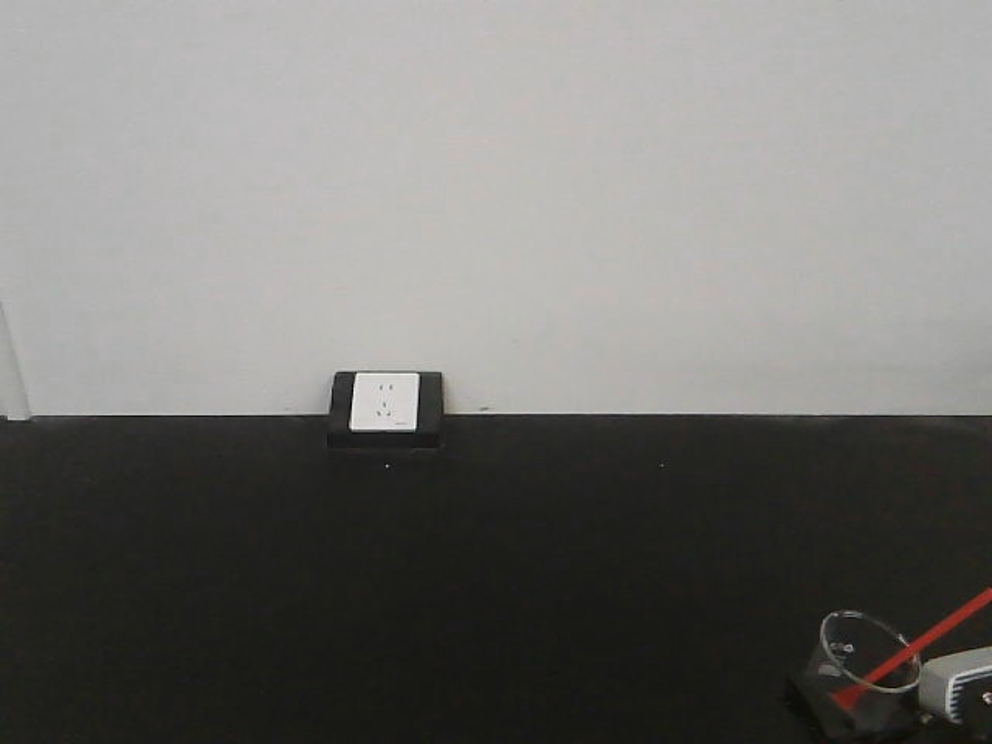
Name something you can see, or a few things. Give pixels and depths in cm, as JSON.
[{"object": "black socket housing box", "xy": [430, 434], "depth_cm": 99.0}]
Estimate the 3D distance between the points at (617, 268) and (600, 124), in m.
0.181
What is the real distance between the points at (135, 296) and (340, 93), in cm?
38.8
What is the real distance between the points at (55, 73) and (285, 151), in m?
0.267
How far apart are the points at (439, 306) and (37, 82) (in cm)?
53.2
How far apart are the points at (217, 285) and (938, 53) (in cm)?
91.5
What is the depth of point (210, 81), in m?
0.893
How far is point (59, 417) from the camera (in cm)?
106.5
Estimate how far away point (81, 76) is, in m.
0.881
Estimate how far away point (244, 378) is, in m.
1.049
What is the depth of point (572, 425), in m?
1.053
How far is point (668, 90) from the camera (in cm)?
90.2
